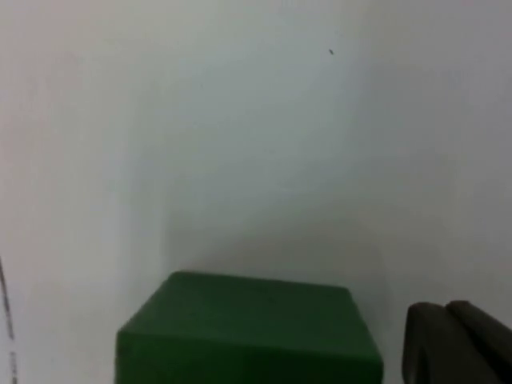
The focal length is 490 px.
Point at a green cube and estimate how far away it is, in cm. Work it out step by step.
Location: (247, 330)
Opposite edges: (122, 328), (366, 328)
Span in pixels = 366 - 122 = 244 px
Physical span ≈ 5.3 cm
Distance = focal length · physical span / span in pixels = 490 · 5.3 / 244 = 10.6 cm
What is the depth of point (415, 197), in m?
0.14
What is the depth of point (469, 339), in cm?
9.9
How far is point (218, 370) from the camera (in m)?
0.10
